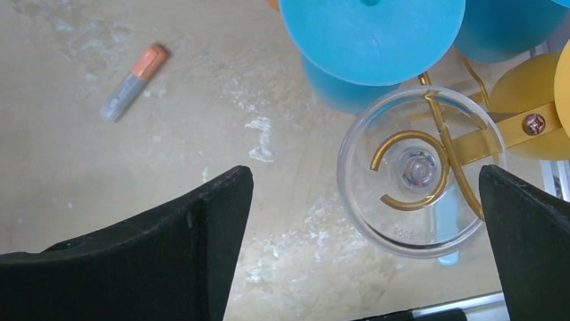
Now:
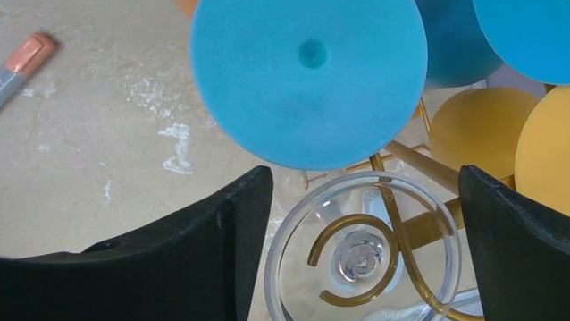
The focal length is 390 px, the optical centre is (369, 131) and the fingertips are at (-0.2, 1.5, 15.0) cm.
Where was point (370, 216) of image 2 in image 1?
[422, 132]
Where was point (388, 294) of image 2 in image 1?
[443, 201]
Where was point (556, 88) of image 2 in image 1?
out of view
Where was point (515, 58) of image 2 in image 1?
out of view
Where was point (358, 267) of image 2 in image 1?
[416, 174]
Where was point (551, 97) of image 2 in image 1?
out of view
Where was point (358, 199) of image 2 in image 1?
[410, 119]
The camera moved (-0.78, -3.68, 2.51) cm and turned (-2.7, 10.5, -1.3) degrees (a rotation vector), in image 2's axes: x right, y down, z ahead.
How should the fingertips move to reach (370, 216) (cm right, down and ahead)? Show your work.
In image 1: (422, 132)
Lens distortion: small
Without the rotation = (422, 132) rotated by (2.7, -10.5, 1.3) degrees = (350, 114)
Shift in y = 114 − 216 = -102 px
Pixels from centre = 114 − 131 = -17 px
Depth = (focal length × move down − pixels from centre × move ahead) / shift = (390 × (-3.68) − (-17) × 2.51) / (-102) = (-1435.2 − (-42.67)) / (-102) = -1392.53 / (-102) = 13.7 cm
Right of the camera = (x − centre x) × depth / focal length = (370 − 369) × 13.7 / 390 = 0.0 cm
Down from the camera = (y − centre y) × depth / focal length = (216 − 131) × 13.7 / 390 = 3.0 cm
Offset = (right, down, depth) − fingertips = (0.0, 3.0, 13.7) − (-0.2, 1.5, 15.0) = (0.2, 1.5, -1.3) cm
Is that point where the fingertips would close? yes
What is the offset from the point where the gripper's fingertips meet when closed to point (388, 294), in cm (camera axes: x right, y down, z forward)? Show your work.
In image 1: (443, 201)
Lens distortion: small
Without the rotation = (443, 201) rotated by (2.7, -10.5, 1.3) degrees = (369, 182)
Shift in y = 182 − 294 = -112 px
Pixels from centre = 182 − 131 = 51 px
Depth = (focal length × move down − pixels from centre × move ahead) / shift = (390 × (-3.68) − 51 × 2.51) / (-112) = (-1435.2 − 128.01) / (-112) = -1563.21 / (-112) = 14.0 cm
Right of the camera = (x − centre x) × depth / focal length = (388 − 369) × 14.0 / 390 = 0.7 cm
Down from the camera = (y − centre y) × depth / focal length = (294 − 131) × 14.0 / 390 = 5.9 cm
Offset = (right, down, depth) − fingertips = (0.7, 5.9, 14.0) − (-0.2, 1.5, 15.0) = (0.9, 4.4, -1.0) cm
Is that point where the fingertips would close? no
